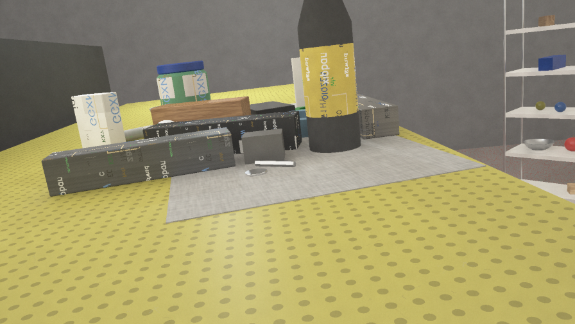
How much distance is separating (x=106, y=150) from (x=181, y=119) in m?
0.22

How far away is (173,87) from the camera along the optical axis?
2.338 ft

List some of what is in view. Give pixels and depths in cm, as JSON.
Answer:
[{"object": "coin", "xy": [256, 172], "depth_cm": 44.3}, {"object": "box", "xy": [137, 161], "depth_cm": 46.1}]

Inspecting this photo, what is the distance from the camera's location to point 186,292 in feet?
0.76

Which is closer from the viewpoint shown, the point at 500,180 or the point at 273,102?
the point at 500,180

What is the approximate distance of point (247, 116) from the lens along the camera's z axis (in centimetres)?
56.8

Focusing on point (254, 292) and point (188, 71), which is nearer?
point (254, 292)

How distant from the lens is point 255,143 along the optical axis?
1.594 ft

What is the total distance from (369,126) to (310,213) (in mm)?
252

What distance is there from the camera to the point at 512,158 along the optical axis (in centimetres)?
263.3

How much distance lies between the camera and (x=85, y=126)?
678mm

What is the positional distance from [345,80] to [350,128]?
2.11 inches

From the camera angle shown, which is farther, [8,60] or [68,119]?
[68,119]

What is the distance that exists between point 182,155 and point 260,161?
0.270ft

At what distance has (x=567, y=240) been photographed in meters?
0.24

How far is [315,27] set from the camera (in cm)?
47.0

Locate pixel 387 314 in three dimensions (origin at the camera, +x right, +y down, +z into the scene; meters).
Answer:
(0.043, 0.065, 0.193)

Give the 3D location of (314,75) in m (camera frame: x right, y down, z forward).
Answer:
(0.029, -0.093, 0.485)
